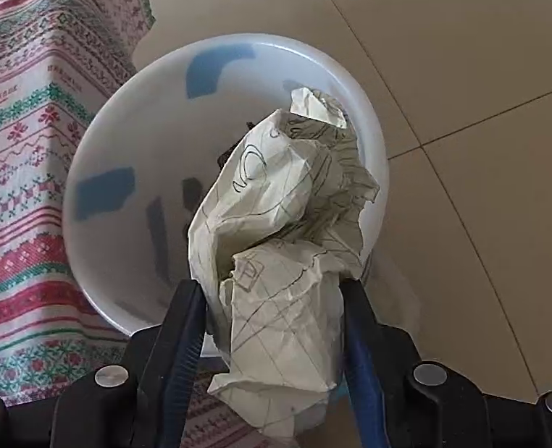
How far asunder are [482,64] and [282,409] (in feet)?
2.02

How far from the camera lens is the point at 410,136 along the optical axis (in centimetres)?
55.1

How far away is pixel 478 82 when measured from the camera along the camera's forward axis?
55.6 cm

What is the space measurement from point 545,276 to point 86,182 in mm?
480

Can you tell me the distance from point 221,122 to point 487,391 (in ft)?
1.28

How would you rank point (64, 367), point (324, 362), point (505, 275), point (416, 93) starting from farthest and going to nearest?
point (416, 93) > point (505, 275) > point (64, 367) > point (324, 362)

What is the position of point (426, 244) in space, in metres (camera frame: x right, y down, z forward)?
(0.174, 0.027, 0.497)

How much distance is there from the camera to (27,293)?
0.22 metres

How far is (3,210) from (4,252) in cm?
3.0

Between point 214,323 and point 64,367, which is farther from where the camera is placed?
point 64,367

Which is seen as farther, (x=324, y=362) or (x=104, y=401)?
(x=324, y=362)

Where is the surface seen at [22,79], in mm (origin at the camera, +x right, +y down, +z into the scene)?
(-195, -107, 290)

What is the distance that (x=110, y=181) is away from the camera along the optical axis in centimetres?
27.5

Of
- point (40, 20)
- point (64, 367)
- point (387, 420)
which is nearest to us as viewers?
point (387, 420)

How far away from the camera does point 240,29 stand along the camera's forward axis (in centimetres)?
68.5

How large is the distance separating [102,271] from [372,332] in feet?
0.61

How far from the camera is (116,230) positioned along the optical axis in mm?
278

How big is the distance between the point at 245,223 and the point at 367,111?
0.13 meters

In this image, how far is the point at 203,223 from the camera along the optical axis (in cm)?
11.6

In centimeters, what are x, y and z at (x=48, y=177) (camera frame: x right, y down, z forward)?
(-14.0, -2.6, 24.7)

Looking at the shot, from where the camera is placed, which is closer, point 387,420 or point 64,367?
point 387,420

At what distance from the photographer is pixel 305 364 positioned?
0.305 ft

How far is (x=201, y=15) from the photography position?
718 millimetres
